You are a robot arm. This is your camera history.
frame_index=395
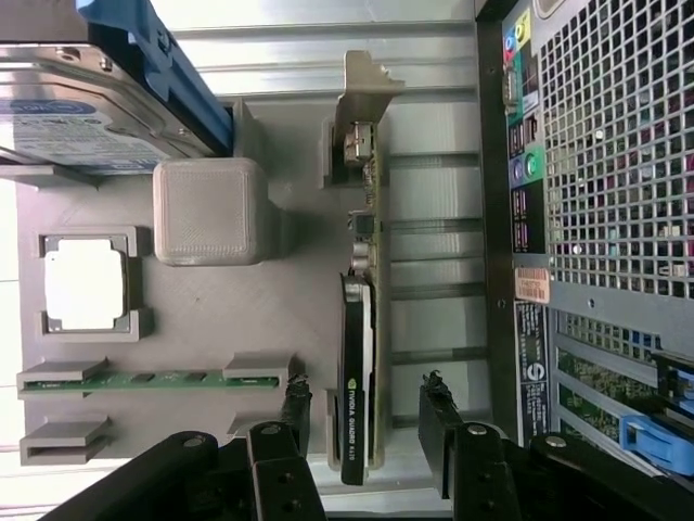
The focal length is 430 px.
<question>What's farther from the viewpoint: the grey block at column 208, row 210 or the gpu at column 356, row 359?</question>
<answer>Looking at the grey block at column 208, row 210 and the gpu at column 356, row 359, the one further back is the gpu.</answer>
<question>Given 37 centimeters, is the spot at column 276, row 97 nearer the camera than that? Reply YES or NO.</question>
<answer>YES</answer>
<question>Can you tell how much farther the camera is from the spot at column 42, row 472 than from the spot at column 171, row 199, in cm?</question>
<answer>How much farther the spot at column 42, row 472 is than the spot at column 171, row 199 from the camera: 14.9 centimeters.</answer>
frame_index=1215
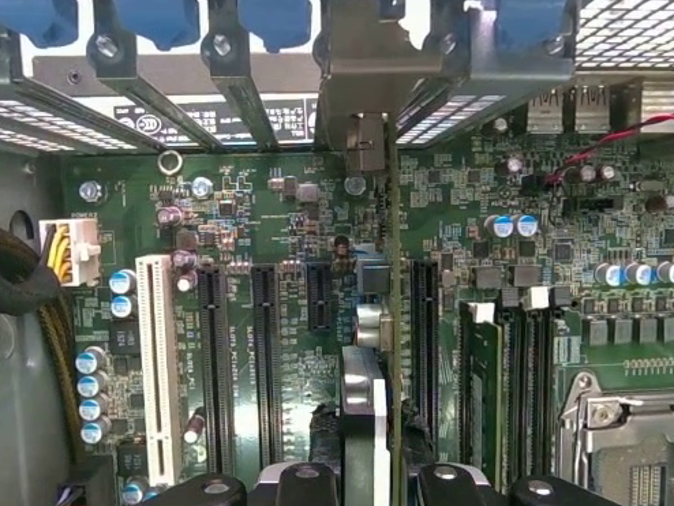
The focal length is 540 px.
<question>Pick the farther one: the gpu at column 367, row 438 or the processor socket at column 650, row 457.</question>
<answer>Ranking the gpu at column 367, row 438 and the processor socket at column 650, row 457 by depth, the farther comes out as the processor socket.</answer>
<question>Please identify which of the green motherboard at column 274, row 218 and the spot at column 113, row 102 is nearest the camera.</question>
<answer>Looking at the green motherboard at column 274, row 218 and the spot at column 113, row 102, the camera sits closer to the spot at column 113, row 102.</answer>
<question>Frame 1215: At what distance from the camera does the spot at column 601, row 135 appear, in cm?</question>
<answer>The spot at column 601, row 135 has a depth from the camera of 20.8 centimeters.</answer>
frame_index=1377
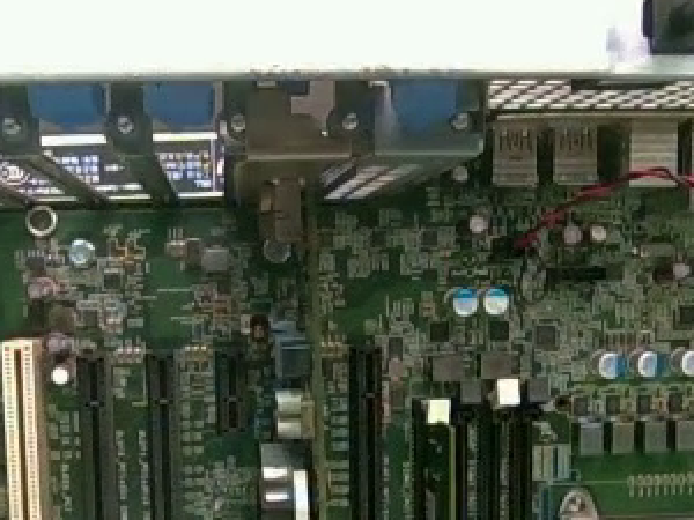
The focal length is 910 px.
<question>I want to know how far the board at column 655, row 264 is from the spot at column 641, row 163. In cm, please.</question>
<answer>Taking depth into account, the board at column 655, row 264 and the spot at column 641, row 163 are 4.3 centimeters apart.</answer>
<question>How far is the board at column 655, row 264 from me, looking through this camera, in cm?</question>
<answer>The camera sees the board at column 655, row 264 at a depth of 29.2 centimeters.</answer>
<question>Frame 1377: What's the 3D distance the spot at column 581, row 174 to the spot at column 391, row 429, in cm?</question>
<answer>Going straight from the spot at column 581, row 174 to the spot at column 391, row 429 covers 9.4 centimeters.</answer>
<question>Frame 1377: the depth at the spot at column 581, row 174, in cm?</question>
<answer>The scene depth at the spot at column 581, row 174 is 27.4 centimeters.</answer>
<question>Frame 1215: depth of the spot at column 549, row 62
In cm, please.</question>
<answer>The range from the camera to the spot at column 549, row 62 is 10.0 centimeters.</answer>
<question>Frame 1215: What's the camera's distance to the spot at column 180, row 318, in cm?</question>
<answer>As far as I can tell, the spot at column 180, row 318 is 20.7 centimeters from the camera.</answer>
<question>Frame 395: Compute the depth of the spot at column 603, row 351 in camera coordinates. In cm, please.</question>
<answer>From the lens, the spot at column 603, row 351 is about 18.3 centimeters away.</answer>
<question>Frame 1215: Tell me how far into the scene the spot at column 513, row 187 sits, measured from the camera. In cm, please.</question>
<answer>The camera is separated from the spot at column 513, row 187 by 21.1 centimeters.</answer>
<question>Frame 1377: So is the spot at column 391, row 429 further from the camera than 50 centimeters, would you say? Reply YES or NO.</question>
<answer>NO</answer>
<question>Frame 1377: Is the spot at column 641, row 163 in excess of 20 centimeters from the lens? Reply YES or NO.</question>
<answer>YES</answer>
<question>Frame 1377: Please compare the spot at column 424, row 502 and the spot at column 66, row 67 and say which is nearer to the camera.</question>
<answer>Of the spot at column 424, row 502 and the spot at column 66, row 67, the shallower in depth is the spot at column 66, row 67.</answer>
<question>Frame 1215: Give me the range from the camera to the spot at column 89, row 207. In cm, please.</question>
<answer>The scene depth at the spot at column 89, row 207 is 20.2 centimeters.</answer>
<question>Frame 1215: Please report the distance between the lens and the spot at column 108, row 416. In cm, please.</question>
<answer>Along the camera's viewing axis, the spot at column 108, row 416 is 20.6 centimeters out.</answer>
